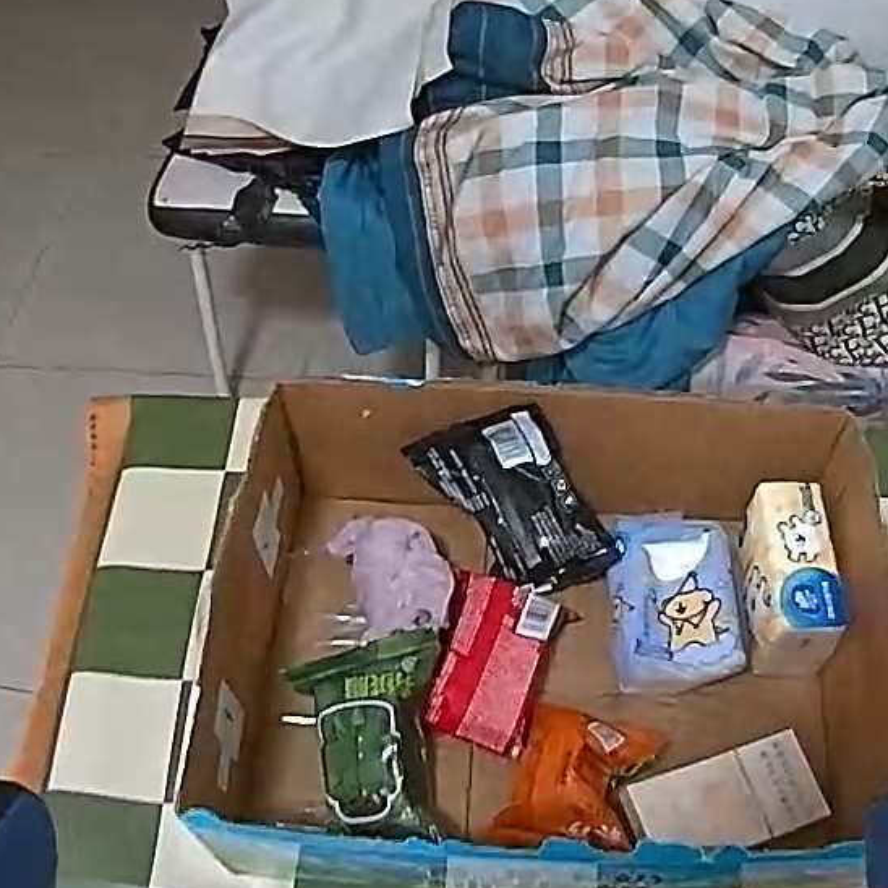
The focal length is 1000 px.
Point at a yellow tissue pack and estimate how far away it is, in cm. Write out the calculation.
Pixel: (793, 555)
Edge pixels: (782, 481), (803, 676)
Size in the image = sqrt((803 - 782)**2 + (676 - 481)**2) = 196 px
Actual size ~ 10.8 cm
Distance = focal length * actual size / size in the image = 1000 * 10.8 / 196 = 55.1 cm
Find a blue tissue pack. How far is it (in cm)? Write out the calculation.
Pixel: (671, 606)
Edge pixels: (612, 607), (742, 600)
Size in the image = sqrt((742 - 612)**2 + (607 - 600)**2) = 130 px
Actual size ~ 7.3 cm
Distance = focal length * actual size / size in the image = 1000 * 7.3 / 130 = 56.2 cm
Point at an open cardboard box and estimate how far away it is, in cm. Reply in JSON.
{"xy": [877, 627], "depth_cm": 46.5}
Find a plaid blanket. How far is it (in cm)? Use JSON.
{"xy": [610, 187], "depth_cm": 104.5}
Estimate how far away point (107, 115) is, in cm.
202.0
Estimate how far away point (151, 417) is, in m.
0.651
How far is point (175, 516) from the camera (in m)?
0.607
